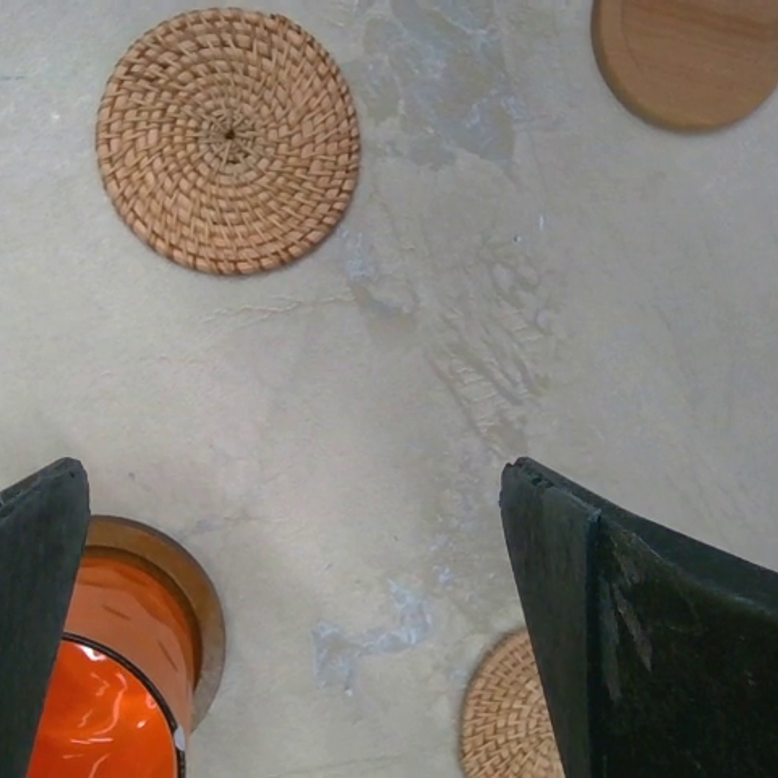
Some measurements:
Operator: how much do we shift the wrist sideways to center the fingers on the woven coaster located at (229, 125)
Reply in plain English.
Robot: 28 mm left or so.
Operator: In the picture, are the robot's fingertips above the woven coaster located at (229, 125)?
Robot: No.
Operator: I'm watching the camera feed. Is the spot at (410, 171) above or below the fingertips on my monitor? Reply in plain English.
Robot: The spot at (410, 171) appears above the fingertips in the picture.
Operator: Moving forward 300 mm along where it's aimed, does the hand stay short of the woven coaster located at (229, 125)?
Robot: No.
